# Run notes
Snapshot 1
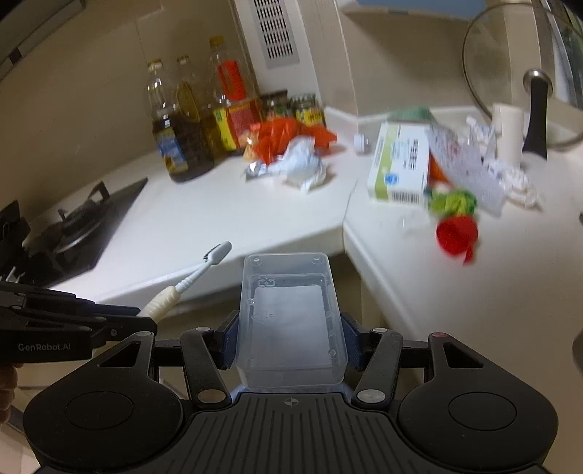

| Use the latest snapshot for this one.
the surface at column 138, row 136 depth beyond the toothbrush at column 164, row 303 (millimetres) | 498 |
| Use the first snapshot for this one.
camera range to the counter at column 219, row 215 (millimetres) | 384 |
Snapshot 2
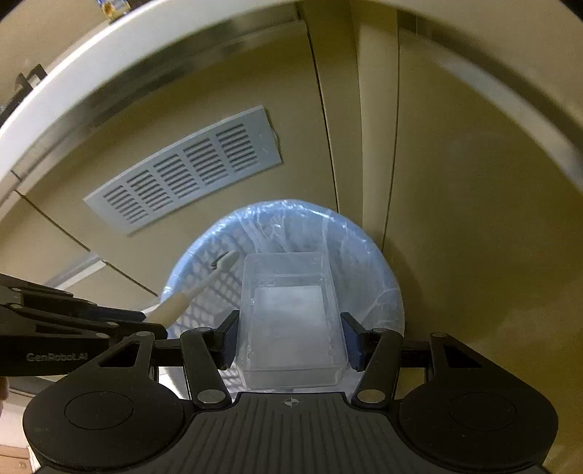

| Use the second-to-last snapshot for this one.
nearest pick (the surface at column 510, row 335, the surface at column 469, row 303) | surface at column 510, row 335 |
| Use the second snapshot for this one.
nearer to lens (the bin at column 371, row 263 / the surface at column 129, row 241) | bin at column 371, row 263 |
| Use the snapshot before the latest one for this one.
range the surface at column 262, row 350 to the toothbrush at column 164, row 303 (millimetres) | 119 |
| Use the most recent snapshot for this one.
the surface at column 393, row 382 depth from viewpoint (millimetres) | 62 |
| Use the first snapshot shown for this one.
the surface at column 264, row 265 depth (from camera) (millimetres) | 158 |
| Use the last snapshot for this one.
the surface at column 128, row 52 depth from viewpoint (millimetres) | 135 |
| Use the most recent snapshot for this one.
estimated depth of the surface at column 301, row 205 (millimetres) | 297 |
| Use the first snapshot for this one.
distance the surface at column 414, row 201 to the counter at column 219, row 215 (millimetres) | 265 |
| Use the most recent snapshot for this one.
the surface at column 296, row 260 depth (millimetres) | 162 |
